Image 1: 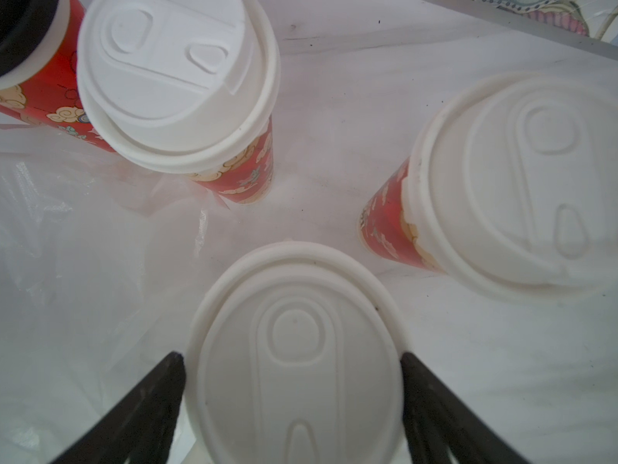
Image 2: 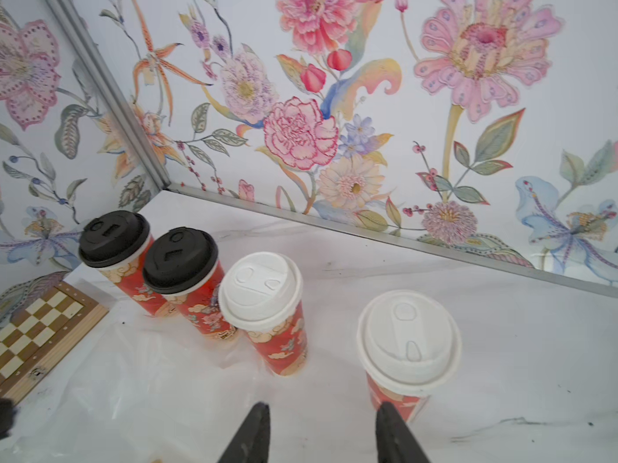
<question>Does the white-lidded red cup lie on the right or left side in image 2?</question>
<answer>right</answer>
